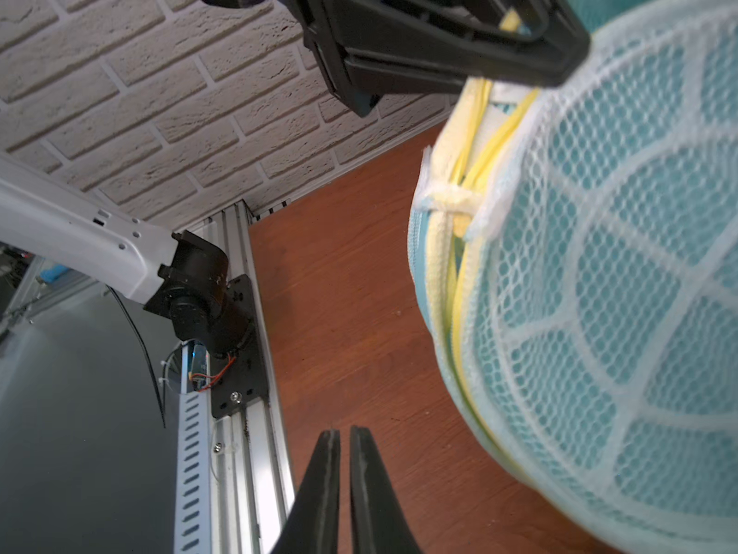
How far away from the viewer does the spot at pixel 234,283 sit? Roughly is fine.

Depth: 0.47 metres.

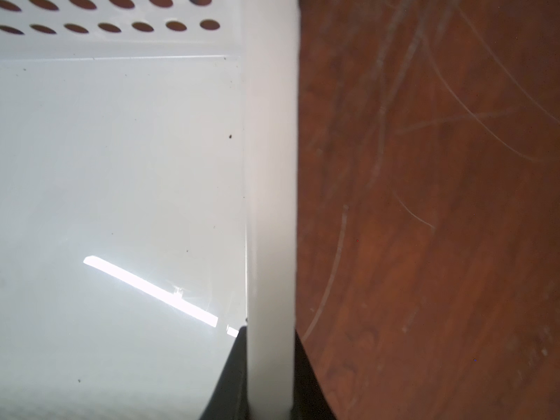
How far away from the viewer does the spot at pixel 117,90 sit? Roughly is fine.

Depth: 0.13 metres.

